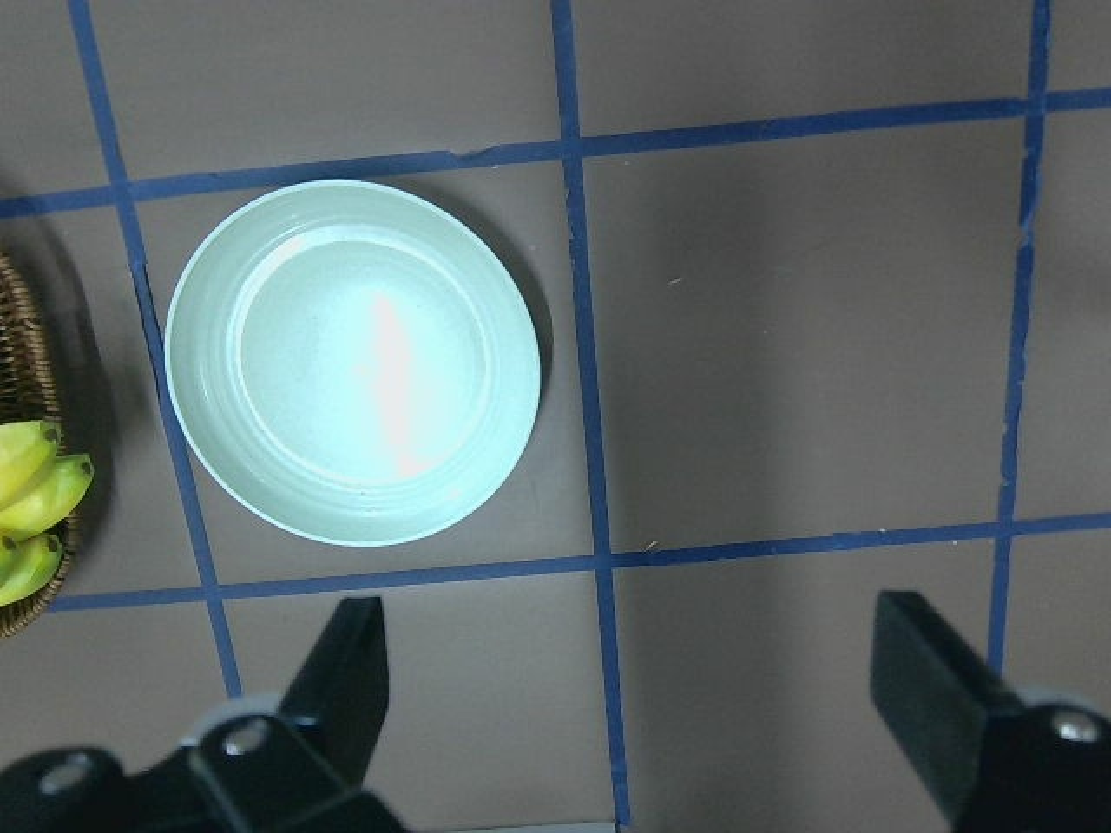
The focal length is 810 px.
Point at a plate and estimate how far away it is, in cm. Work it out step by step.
Location: (353, 356)
Edge pixels: (167, 363), (539, 363)
Size in the image = 539 − 167 = 372 px
True size ≈ 19.6 cm
Distance from the camera = focal length × true size / size in the image = 810 × 19.6 / 372 = 42.7 cm
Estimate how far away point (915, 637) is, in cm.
12.7
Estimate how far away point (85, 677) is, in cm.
51.1
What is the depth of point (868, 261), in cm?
43.7
